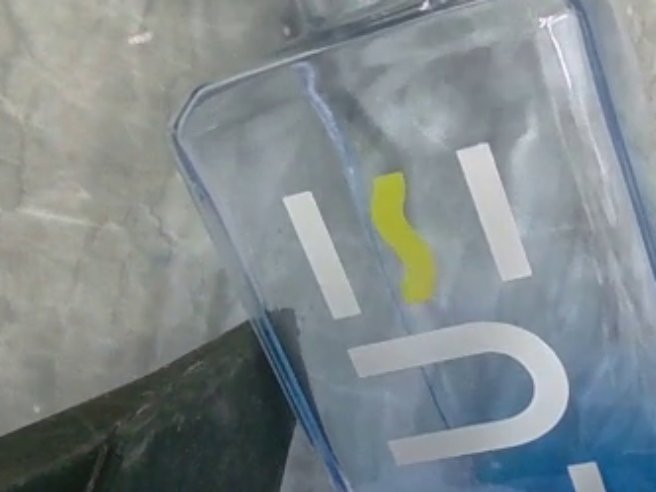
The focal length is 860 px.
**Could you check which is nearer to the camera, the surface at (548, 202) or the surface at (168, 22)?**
The surface at (548, 202).

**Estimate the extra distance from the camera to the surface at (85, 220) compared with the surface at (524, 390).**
50 mm.

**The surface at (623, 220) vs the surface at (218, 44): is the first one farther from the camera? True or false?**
False.

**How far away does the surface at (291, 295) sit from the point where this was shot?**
119 mm.

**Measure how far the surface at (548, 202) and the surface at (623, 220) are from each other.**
10 mm.

